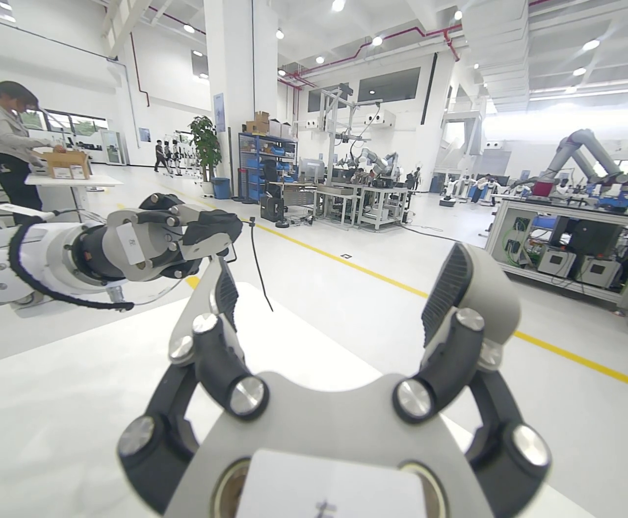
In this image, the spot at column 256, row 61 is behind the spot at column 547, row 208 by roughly 2.1 m.
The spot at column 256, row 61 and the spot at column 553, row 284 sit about 6.1 m from each other.
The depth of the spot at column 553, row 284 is 2.3 m.
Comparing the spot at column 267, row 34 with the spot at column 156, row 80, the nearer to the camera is the spot at column 267, row 34.
